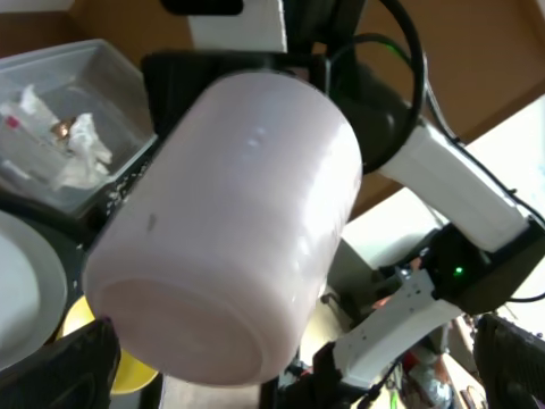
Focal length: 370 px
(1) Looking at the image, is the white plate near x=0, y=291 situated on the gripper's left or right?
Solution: Easy: left.
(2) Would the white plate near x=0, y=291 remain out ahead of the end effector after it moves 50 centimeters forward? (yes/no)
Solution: No.
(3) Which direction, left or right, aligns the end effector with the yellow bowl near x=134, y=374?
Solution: My answer: left.
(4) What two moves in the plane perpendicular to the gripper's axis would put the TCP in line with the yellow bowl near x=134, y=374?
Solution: The gripper should go 187 millimeters to the left and 286 millimeters down.
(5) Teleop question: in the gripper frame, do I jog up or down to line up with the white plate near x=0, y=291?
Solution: Move down.
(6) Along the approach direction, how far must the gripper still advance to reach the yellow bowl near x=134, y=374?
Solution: The yellow bowl near x=134, y=374 is 220 millimeters ahead.
